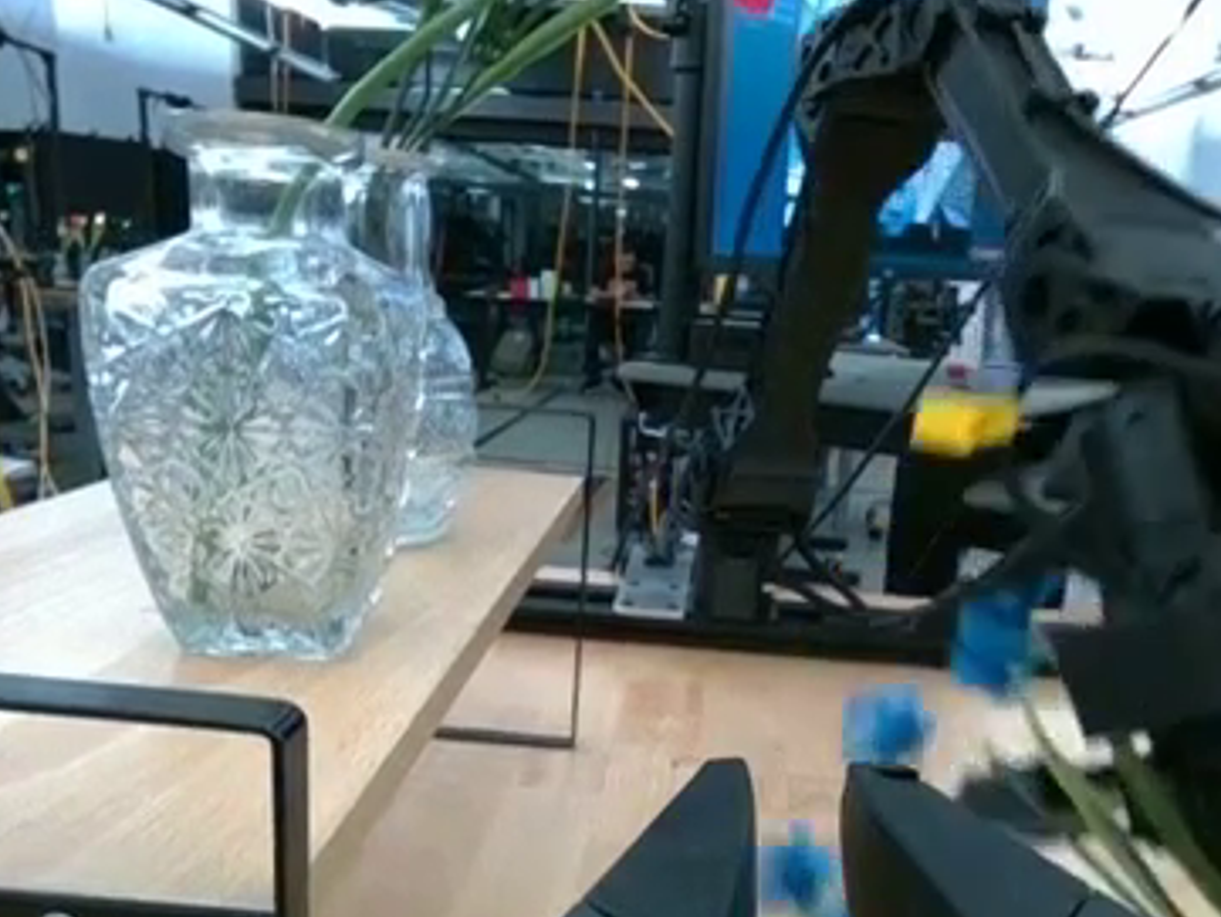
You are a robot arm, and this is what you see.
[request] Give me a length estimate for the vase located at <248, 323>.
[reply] Roughly 129 mm.
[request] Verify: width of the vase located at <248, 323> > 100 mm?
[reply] Nope.
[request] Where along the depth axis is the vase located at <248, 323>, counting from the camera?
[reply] Roughly 244 mm.
